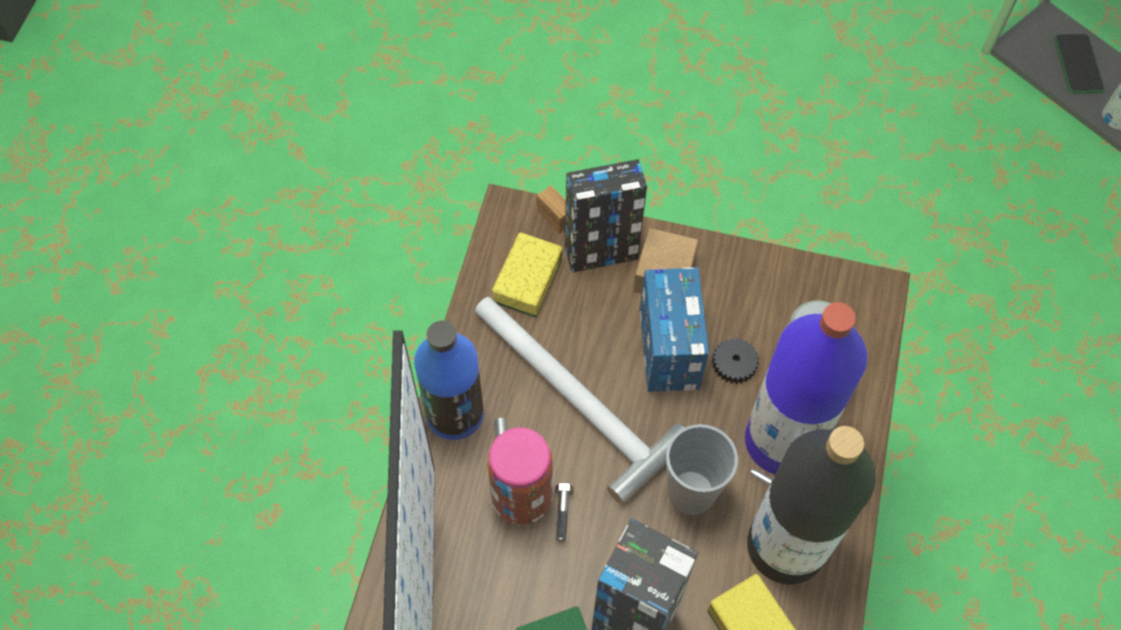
**Question:** i need the depth for the jar at (520, 475)
In meters, please. Digits only.
**Answer:** 1.27

**Question:** Okay, the block at (552, 207) versus the bottle at (449, 382): which one's closer to the camera?
**Answer:** bottle

**Question:** Check whether the distance from the camera to the spot at pixel (528, 181) exceeds 4.5 m. (yes/no)
**Answer:** no

